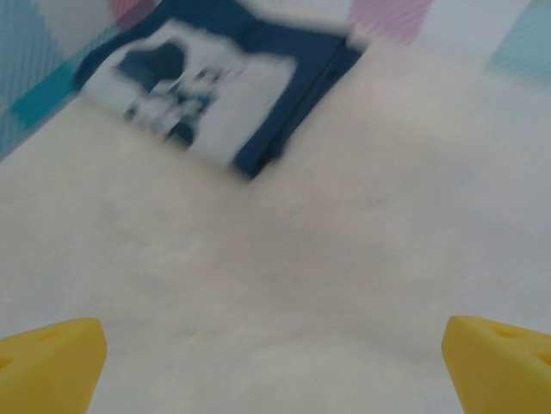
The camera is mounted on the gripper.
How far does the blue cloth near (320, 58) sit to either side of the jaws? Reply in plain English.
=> 5.0 cm right, approximately.
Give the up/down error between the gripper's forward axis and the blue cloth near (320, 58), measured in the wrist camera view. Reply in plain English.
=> Go 5.9 cm up.
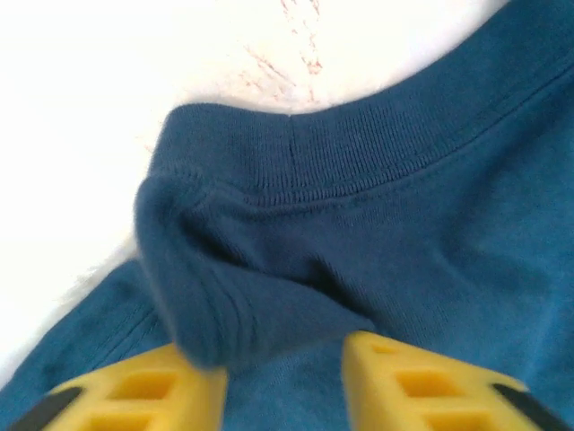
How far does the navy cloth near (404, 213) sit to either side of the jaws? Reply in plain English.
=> 3.2 cm right, approximately.
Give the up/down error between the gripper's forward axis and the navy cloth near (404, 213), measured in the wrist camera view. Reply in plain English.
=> Go 3.2 cm up.
